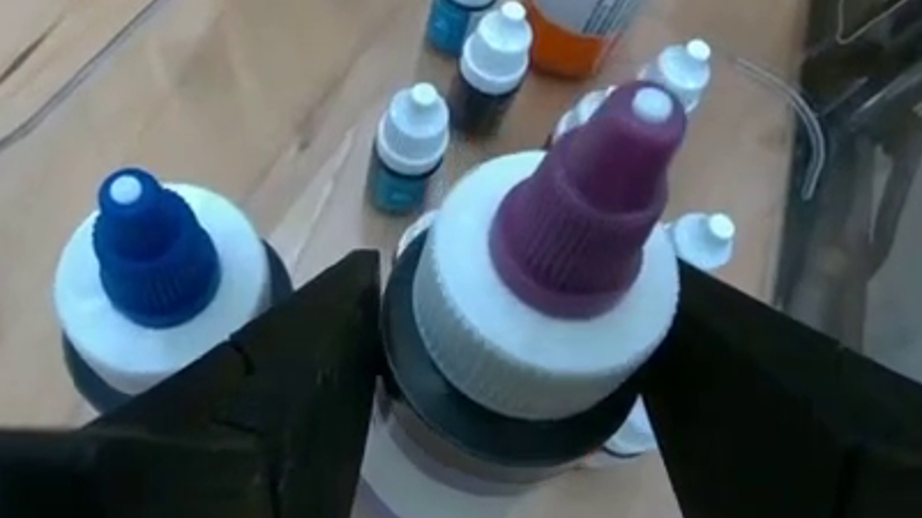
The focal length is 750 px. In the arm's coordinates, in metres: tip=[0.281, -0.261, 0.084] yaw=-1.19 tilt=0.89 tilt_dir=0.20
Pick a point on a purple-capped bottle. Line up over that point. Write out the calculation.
Purple-capped bottle: pixel (556, 229)
Going straight down, the gripper lands at: (481, 282)
Offset right in the image ≈ -0.005 m (measured in the arm's xy plane; from this camera angle, the point appears right of the landing spot)
Offset up in the image ≈ -0.011 m (measured in the arm's xy plane; from this camera angle, the point appears above the landing spot)
Image right, in the arm's axes = (cos(yaw), sin(yaw)) = (cos(-1.19), sin(-1.19)) = (0.372, -0.928)
Image up, in the arm's axes = (-sin(yaw), cos(yaw)) = (0.928, 0.372)
Move = offset right * image right + offset up * image up = -0.005 * (0.372, -0.928) + (-0.011) * (0.928, 0.372) = (-0.012, 0.001) m
Target = tip + move = (0.281, -0.261) + (-0.012, 0.001) = (0.269, -0.260) m
Distance to move = sqrt((-0.012)^2 + 0.001^2) = 0.012 m
Lined up already (within 0.02 m)? 0.012 < 0.02, so yes
